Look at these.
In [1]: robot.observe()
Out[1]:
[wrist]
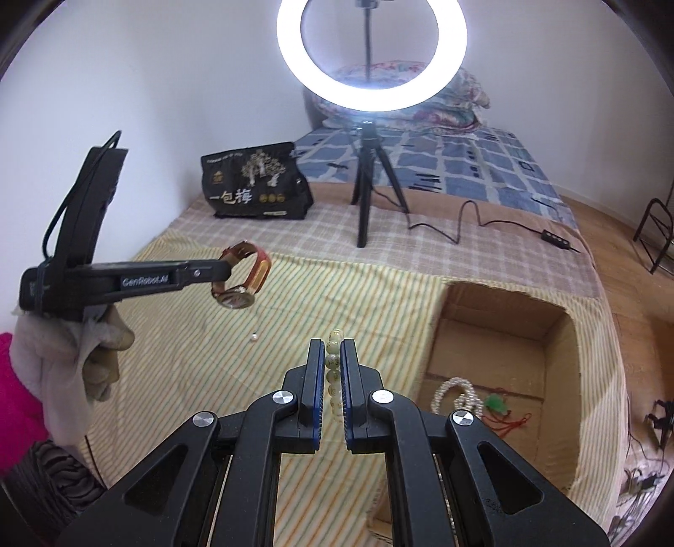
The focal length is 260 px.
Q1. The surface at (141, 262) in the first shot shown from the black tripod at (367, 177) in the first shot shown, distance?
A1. The actual distance between the surface at (141, 262) in the first shot shown and the black tripod at (367, 177) in the first shot shown is close to 0.344m.

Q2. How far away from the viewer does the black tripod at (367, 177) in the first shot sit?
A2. The estimated depth of the black tripod at (367, 177) in the first shot from the camera is 0.383m.

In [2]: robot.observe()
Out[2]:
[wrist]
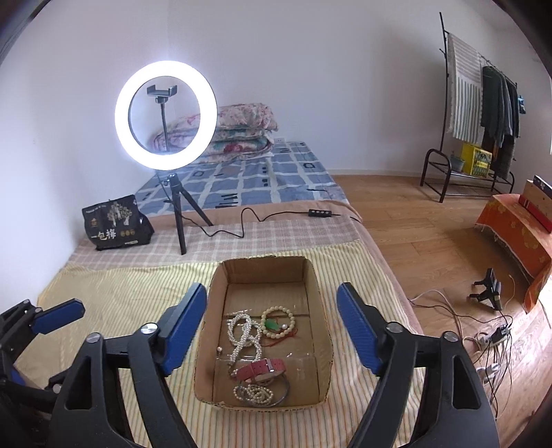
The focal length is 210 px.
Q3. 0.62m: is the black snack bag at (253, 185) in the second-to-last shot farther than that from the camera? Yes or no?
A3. no

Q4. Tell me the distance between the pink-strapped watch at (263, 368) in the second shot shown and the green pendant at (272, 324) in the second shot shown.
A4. distance from the pink-strapped watch at (263, 368) in the second shot shown to the green pendant at (272, 324) in the second shot shown is roughly 0.112m

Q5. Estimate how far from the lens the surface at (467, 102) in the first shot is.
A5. The photo places the surface at (467, 102) in the first shot at a depth of 0.732m.

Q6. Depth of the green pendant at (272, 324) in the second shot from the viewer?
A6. The estimated depth of the green pendant at (272, 324) in the second shot from the camera is 0.331m.

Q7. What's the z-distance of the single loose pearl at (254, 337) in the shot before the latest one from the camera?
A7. The camera sees the single loose pearl at (254, 337) in the shot before the latest one at a depth of 0.317m.

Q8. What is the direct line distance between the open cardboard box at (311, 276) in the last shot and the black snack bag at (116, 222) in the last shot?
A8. The Euclidean distance from the open cardboard box at (311, 276) in the last shot to the black snack bag at (116, 222) in the last shot measures 0.562m.

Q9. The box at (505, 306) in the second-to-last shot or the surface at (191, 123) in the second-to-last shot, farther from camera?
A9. Of the box at (505, 306) in the second-to-last shot and the surface at (191, 123) in the second-to-last shot, the camera is farther from the surface at (191, 123) in the second-to-last shot.

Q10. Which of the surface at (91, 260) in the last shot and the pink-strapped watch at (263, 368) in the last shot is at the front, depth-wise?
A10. Comparing the surface at (91, 260) in the last shot and the pink-strapped watch at (263, 368) in the last shot, the smaller distance from the camera belongs to the pink-strapped watch at (263, 368) in the last shot.

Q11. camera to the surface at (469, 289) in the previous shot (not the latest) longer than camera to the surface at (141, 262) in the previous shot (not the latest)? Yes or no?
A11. yes

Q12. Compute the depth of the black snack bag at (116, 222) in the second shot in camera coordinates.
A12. The photo places the black snack bag at (116, 222) in the second shot at a depth of 0.510m.

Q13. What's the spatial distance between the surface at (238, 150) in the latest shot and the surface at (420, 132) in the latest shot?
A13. The surface at (238, 150) in the latest shot and the surface at (420, 132) in the latest shot sit about 1.653m from each other.

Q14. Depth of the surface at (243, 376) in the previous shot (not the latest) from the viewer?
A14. Measured from the camera, the surface at (243, 376) in the previous shot (not the latest) is 0.279m away.

